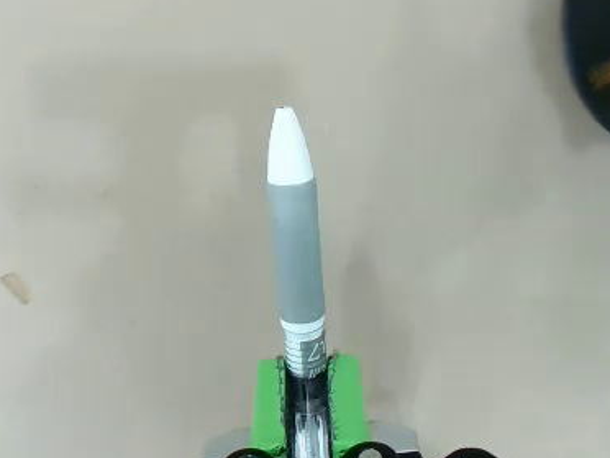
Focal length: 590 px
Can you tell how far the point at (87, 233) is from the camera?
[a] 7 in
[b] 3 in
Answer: [a]
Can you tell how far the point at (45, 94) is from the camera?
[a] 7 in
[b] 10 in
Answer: [a]
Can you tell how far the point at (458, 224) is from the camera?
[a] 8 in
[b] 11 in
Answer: [a]
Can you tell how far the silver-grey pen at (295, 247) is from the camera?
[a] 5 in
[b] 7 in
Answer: [a]
